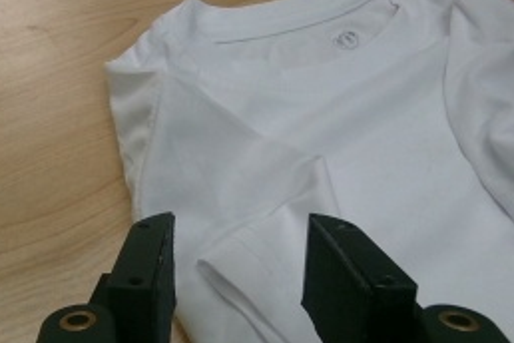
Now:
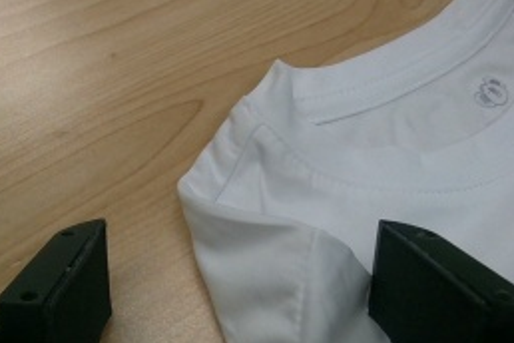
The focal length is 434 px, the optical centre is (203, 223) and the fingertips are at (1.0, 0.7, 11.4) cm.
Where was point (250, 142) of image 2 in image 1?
[160, 43]
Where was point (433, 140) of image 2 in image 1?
[294, 62]
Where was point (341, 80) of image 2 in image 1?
[239, 17]
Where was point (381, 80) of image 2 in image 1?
[268, 21]
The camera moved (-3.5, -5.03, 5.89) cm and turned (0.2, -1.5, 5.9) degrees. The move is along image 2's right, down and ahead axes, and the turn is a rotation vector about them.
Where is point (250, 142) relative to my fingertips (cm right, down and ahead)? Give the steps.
Same point in image 1: (160, 43)
Lens distortion: small
With the camera's turn undone = (160, 43) rotated by (-0.2, 1.5, -5.9) degrees = (153, 50)
Shift in x = 153 - 250 = -97 px
Pixels from centre = 153 - 203 = -50 px
Depth = (focal length · move right - pixels from centre · move ahead) / shift = (434 · (-3.5) - (-50) · 5.89) / (-97) = (-1519 - (-294.5)) / (-97) = -1224.5 / (-97) = 12.6 cm
Right of the camera = (x - centre x) · depth / focal length = (250 - 203) · 12.6 / 434 = 1.4 cm
Down from the camera = (y - centre y) · depth / focal length = (142 - 223) · 12.6 / 434 = -2.4 cm
Offset = (right, down, depth) - fingertips = (1.4, -2.4, 12.6) - (1.0, 0.7, 11.4) = (0.4, -3.1, 1.2) cm
Between the fingers? no
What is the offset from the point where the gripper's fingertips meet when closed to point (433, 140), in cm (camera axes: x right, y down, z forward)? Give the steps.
Same point in image 1: (294, 62)
Lens distortion: small
With the camera's turn undone = (294, 62) rotated by (-0.2, 1.5, -5.9) degrees = (289, 54)
Shift in x = 289 - 433 = -144 px
Pixels from centre = 289 - 203 = 86 px
Depth = (focal length · move right - pixels from centre · move ahead) / shift = (434 · (-3.5) - 86 · 5.89) / (-144) = (-1519 - 506.54) / (-144) = -2025.54 / (-144) = 14.1 cm
Right of the camera = (x - centre x) · depth / focal length = (433 - 203) · 14.1 / 434 = 7.5 cm
Down from the camera = (y - centre y) · depth / focal length = (140 - 223) · 14.1 / 434 = -2.7 cm
Offset = (right, down, depth) - fingertips = (7.5, -2.7, 14.1) - (1.0, 0.7, 11.4) = (6.5, -3.4, 2.7) cm
Between the fingers? no
